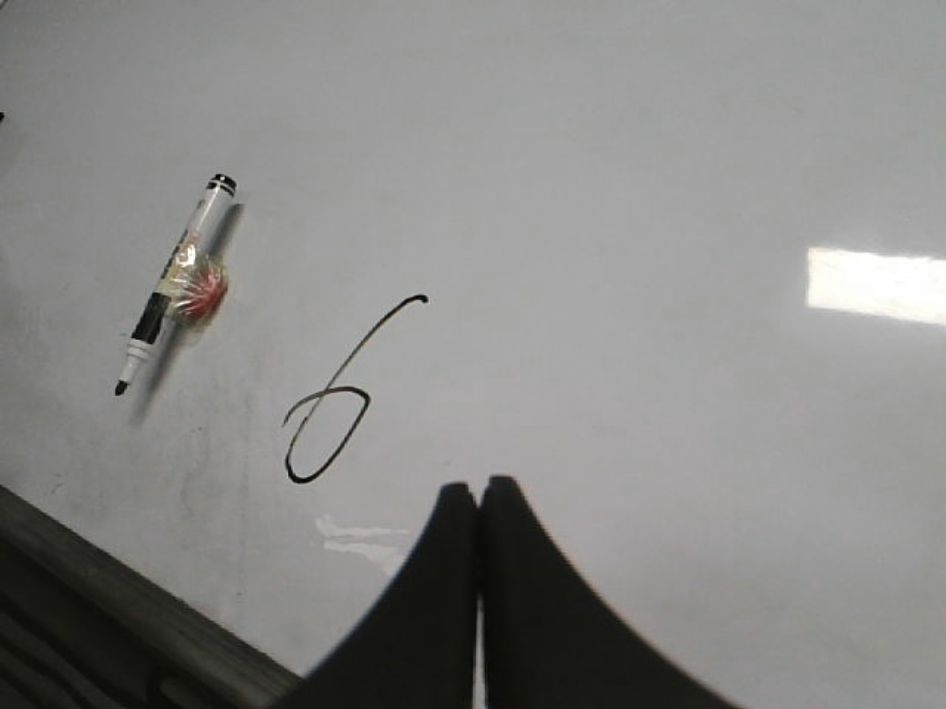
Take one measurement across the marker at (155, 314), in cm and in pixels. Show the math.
True span ≈ 14.1 cm
Endpoints: (115, 393), (227, 178)
Span in pixels = √((227 − 115)² + (393 − 178)²) = 242 px
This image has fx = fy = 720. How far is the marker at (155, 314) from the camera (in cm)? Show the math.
Distance from the camera = focal length × true span / span in pixels = 720 × 14.1 / 242 = 42.0 cm
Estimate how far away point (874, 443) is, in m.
0.23
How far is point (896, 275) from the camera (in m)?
0.25
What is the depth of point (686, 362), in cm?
27.3
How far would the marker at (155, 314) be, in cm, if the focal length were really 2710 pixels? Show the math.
Distance from the camera = focal length × true span / span in pixels = 2710 × 14.1 / 242 = 157.9 cm
